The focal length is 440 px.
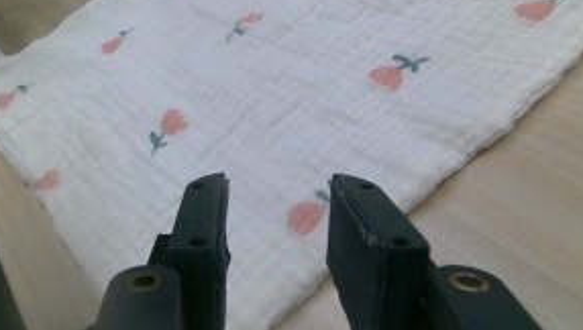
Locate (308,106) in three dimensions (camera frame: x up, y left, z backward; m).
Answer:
(0.027, -0.007, -0.212)

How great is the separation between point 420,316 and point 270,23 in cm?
21.8

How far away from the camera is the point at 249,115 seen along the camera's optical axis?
0.217m

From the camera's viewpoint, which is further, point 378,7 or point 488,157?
point 378,7

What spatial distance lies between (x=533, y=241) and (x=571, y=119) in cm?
5.7

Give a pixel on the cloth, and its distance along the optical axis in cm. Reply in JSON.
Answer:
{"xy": [298, 82], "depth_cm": 22.5}

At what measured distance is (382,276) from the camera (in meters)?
0.072

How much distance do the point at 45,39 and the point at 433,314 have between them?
33.6 centimetres

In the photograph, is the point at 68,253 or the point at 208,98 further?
the point at 208,98

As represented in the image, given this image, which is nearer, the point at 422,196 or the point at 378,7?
the point at 422,196

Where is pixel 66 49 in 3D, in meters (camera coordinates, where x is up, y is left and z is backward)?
(0.081, 0.158, -0.296)

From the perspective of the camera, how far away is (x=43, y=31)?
32.1 centimetres

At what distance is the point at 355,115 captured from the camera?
0.668 feet

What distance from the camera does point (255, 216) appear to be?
180 mm

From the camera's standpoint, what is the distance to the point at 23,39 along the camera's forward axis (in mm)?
320

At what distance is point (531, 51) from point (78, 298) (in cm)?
22.0

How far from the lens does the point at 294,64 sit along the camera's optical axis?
23.4 centimetres

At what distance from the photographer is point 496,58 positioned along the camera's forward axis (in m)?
0.209
